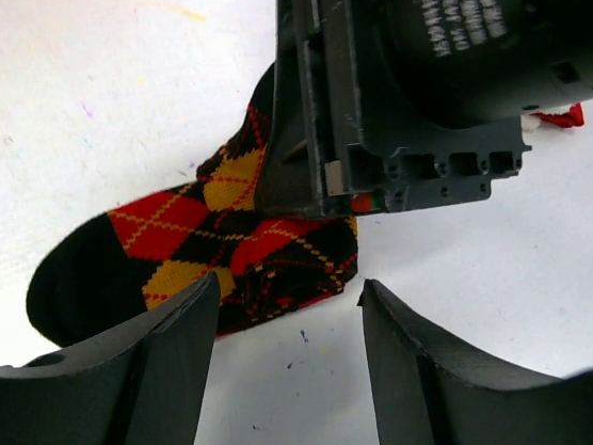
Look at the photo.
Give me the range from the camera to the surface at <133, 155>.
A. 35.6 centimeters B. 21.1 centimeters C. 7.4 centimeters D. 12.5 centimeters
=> B
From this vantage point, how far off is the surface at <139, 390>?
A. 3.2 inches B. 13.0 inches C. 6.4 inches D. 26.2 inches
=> A
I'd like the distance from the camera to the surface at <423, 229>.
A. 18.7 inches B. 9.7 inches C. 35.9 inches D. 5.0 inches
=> B
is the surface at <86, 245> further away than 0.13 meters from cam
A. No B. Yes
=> B
